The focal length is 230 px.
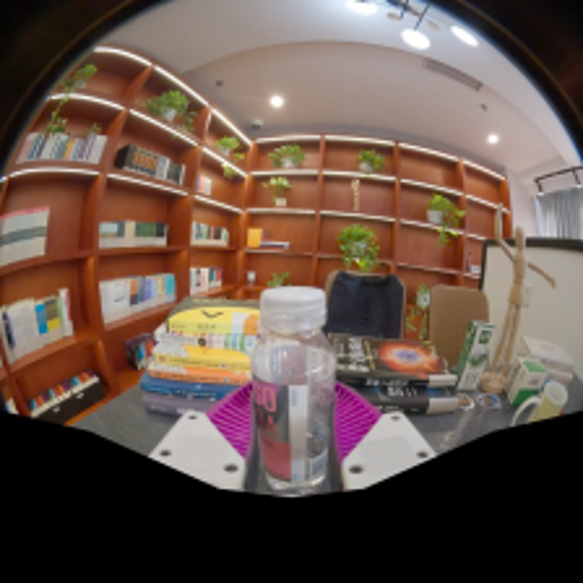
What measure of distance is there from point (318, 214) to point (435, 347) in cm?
172.3

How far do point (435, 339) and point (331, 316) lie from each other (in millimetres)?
482

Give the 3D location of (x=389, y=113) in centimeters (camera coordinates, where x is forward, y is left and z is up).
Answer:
(146.9, -89.8, 165.4)

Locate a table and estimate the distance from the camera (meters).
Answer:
(461, 422), 0.220 meters

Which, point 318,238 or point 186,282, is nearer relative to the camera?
point 186,282

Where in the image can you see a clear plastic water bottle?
(292, 391)

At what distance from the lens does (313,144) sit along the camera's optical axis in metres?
2.18

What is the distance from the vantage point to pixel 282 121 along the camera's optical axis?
193.5cm

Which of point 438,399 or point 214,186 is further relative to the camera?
point 214,186

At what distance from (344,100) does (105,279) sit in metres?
2.36

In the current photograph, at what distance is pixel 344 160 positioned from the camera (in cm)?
214.8

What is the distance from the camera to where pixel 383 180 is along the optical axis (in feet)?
6.55

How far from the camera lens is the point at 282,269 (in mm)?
2552

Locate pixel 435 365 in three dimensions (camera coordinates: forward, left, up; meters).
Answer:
(0.329, -0.254, -0.134)

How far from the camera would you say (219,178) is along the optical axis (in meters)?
2.17

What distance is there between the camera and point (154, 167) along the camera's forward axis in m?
1.20

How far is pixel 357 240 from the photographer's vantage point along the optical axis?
6.845 ft

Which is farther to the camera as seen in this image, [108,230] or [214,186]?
[214,186]

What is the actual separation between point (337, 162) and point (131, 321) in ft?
7.93
